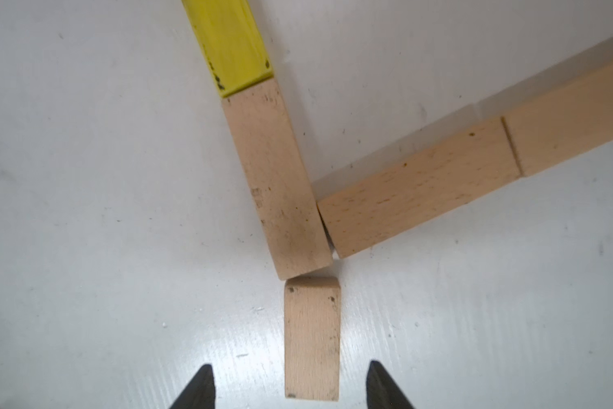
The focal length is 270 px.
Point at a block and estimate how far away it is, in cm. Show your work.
Pixel: (311, 303)
Edge pixels: (284, 339), (339, 339)
Size in pixels = 339 - 284 = 55 px
Actual size: about 2.9 cm
Distance = focal length * actual size / size in pixels = 270 * 2.9 / 55 = 14.2 cm
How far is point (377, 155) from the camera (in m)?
0.143
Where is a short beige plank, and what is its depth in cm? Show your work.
Pixel: (458, 171)
Edge pixels: (328, 230), (509, 146)
Size in pixels = sqrt((509 - 328)^2 + (230 - 146)^2) = 200 px
Actual size: about 9.0 cm
Distance = focal length * actual size / size in pixels = 270 * 9.0 / 200 = 12.2 cm
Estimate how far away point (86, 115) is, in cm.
15.0
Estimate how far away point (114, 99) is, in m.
0.148
